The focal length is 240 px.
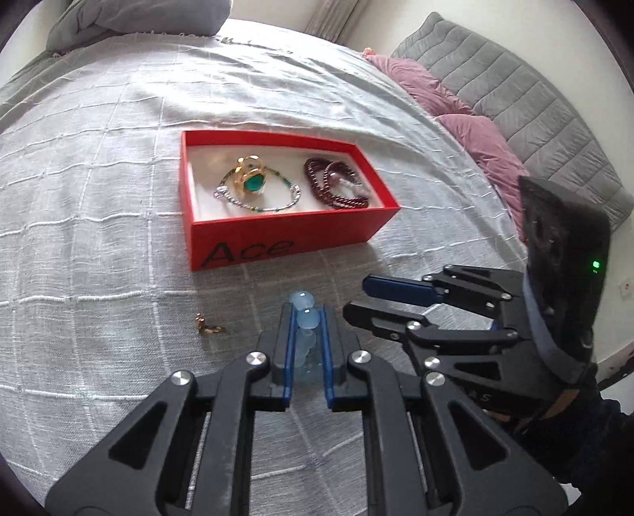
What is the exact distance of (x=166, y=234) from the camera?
0.17 metres

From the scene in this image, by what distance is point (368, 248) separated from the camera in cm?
24.6

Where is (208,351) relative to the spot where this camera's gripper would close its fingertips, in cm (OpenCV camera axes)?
(-6.5, 3.2, 1.1)

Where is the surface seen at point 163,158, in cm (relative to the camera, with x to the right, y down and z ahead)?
(-14.4, -9.1, 20.3)

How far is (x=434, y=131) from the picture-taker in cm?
65.1

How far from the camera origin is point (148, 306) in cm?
13.7

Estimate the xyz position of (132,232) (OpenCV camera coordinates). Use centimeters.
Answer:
(-13.6, -1.4, 15.6)

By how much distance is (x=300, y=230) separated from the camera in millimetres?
173

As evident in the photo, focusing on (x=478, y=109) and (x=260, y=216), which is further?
(x=478, y=109)

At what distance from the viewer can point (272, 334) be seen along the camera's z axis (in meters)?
0.10

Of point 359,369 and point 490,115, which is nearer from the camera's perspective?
point 359,369

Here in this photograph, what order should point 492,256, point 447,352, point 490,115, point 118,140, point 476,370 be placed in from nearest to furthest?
point 476,370
point 447,352
point 118,140
point 492,256
point 490,115

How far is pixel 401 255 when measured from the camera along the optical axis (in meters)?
0.26

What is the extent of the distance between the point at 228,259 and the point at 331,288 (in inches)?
3.48

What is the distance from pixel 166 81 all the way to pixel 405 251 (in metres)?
0.43

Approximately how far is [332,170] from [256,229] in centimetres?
11.3

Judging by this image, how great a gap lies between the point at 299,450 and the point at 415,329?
112mm

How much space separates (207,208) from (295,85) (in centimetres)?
38.2

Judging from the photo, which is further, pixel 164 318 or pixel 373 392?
pixel 164 318

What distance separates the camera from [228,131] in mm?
174

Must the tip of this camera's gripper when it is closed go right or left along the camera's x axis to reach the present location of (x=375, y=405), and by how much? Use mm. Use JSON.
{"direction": "right", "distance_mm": 20}

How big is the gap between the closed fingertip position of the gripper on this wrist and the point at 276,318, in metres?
0.05

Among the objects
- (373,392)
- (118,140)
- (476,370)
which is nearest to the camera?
(373,392)

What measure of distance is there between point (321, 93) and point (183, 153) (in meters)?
0.39

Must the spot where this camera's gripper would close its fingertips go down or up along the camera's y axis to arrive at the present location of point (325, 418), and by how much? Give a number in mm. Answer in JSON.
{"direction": "down", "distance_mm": 85}

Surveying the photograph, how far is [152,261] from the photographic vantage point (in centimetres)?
15.4

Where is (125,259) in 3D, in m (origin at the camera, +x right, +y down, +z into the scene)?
(-0.133, 0.007, 0.144)
